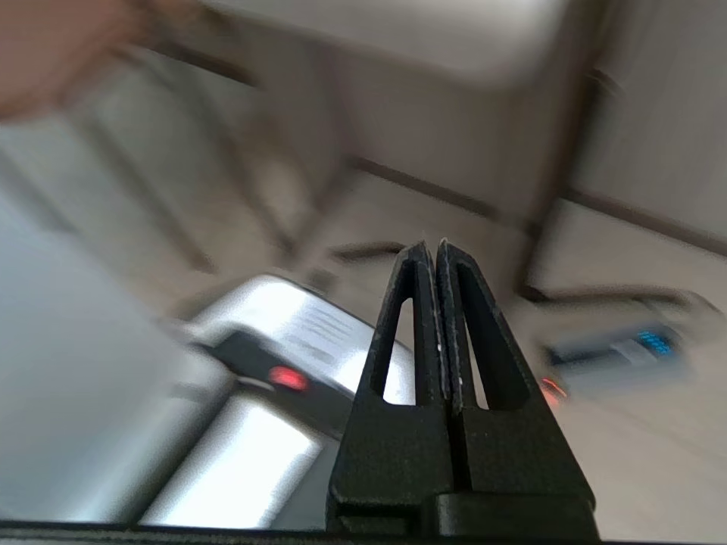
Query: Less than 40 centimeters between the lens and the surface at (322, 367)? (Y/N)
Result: N
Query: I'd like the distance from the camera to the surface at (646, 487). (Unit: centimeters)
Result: 75.2 centimeters
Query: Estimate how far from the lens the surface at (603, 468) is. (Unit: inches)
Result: 30.6 inches
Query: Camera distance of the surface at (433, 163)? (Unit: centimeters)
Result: 99.4 centimeters
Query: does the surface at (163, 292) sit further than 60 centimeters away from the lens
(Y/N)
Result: Y
